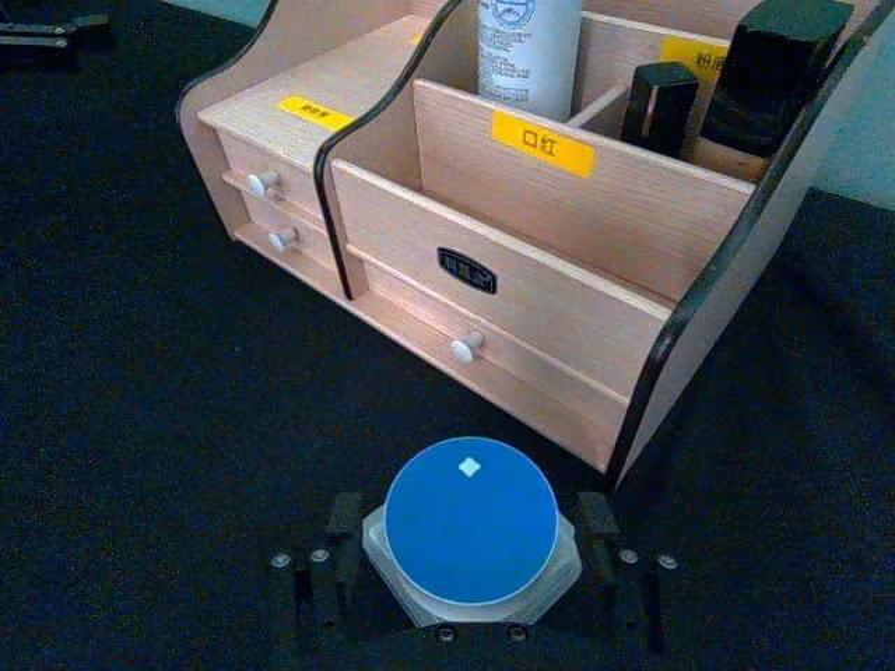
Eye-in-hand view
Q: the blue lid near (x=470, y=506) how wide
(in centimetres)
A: About 5.1 centimetres across.
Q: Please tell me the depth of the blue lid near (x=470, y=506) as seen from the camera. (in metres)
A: That's 0.164 metres.
